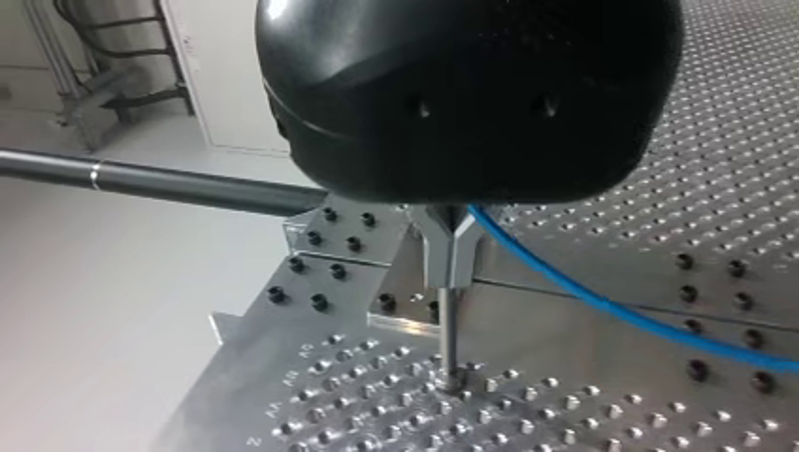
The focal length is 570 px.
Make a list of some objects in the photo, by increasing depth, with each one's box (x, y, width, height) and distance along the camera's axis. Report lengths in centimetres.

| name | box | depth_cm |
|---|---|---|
| black screw | [750, 371, 26, 23] | 28.5 |
| black screw | [686, 360, 24, 22] | 29.2 |
| black screw | [742, 330, 23, 20] | 30.9 |
| black screw | [735, 292, 19, 19] | 33.0 |
| black screw | [428, 301, 11, 23] | 33.4 |
| black screw | [379, 294, 17, 19] | 33.6 |
| black screw | [678, 286, 21, 17] | 33.7 |
| black screw | [311, 294, 19, 19] | 34.6 |
| black screw | [727, 260, 19, 19] | 35.2 |
| black screw | [268, 286, 18, 17] | 35.2 |
| metal plate | [477, 0, 322, 328] | 39.8 |
| black tube | [0, 149, 326, 68] | 53.7 |

